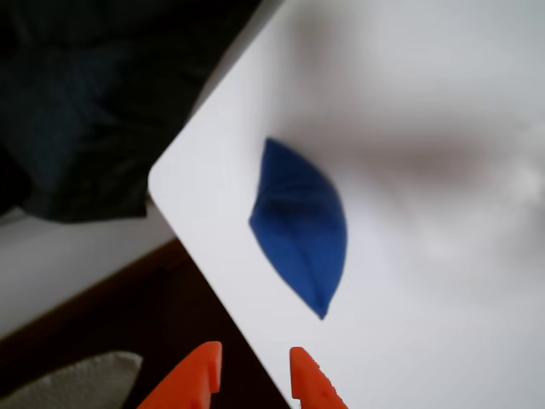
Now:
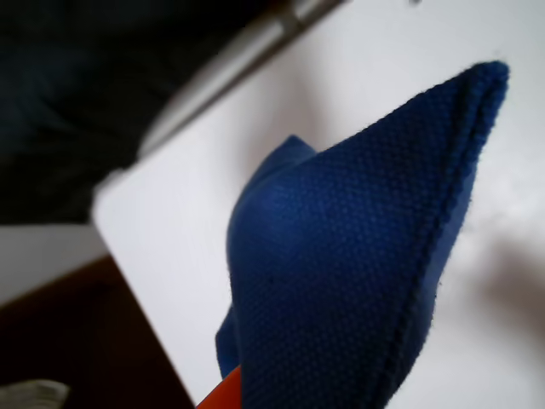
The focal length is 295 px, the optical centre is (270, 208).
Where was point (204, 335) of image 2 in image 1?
[259, 297]
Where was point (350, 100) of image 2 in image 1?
[381, 26]
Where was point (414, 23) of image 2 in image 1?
out of view
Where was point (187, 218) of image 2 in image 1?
[230, 183]
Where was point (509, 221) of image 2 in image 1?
out of view
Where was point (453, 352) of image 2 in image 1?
[527, 289]
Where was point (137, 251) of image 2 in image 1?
[189, 223]
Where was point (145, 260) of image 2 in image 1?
[197, 230]
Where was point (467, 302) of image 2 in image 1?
[538, 230]
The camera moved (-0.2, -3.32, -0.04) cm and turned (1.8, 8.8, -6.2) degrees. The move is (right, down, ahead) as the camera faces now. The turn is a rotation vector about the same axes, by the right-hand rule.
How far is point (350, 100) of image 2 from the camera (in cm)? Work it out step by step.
In image 1: (381, 26)
Lens distortion: small
Without the rotation = (381, 26) rotated by (-1.8, -8.8, 6.2) degrees = (347, 57)
Shift in y = 57 - 100 = -43 px
Pixels from centre = 57 - 208 = -151 px
Depth = (focal length * move down - pixels from centre * move ahead) / shift = (295 * (-3.32) - (-151) * (-0.04)) / (-43) = (-979.4 - 6.04) / (-43) = -985.44 / (-43) = 22.9 cm
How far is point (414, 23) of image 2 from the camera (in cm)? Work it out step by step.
In image 1: out of view, so can't triangulate
Depth ~ 19.9 cm
